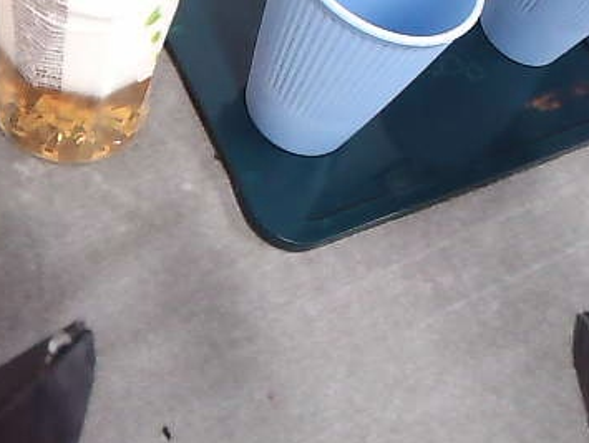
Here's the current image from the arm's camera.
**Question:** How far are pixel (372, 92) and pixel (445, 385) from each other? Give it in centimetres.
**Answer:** 13.8

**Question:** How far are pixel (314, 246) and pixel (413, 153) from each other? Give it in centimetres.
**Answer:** 8.2

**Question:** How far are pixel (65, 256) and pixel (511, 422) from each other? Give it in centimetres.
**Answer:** 21.0

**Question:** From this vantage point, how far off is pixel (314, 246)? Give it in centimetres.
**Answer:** 35.0

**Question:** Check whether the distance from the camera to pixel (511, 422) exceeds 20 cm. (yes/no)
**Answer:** yes

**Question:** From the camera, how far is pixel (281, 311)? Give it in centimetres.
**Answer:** 33.7

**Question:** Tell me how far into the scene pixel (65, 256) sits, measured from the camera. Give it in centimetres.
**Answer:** 31.8

